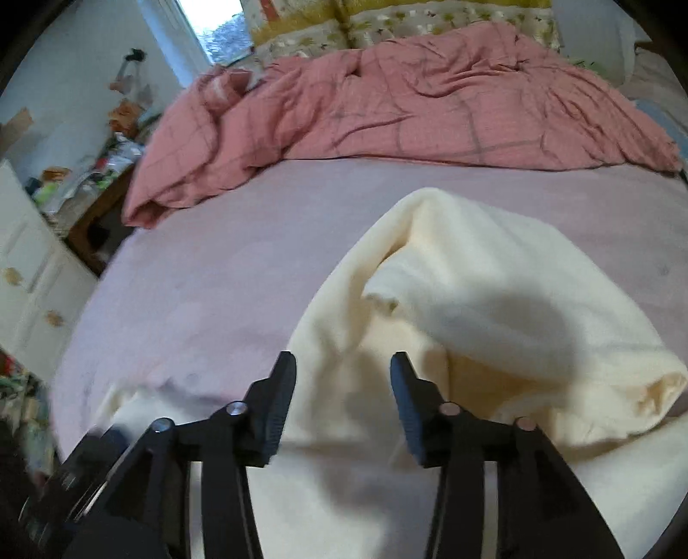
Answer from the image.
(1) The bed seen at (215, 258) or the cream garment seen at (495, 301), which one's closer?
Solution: The cream garment.
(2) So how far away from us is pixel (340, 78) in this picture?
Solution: 39.4 cm.
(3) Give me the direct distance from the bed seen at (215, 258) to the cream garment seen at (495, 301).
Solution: 36.5 cm.
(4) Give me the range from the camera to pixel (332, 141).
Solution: 39.8 cm.
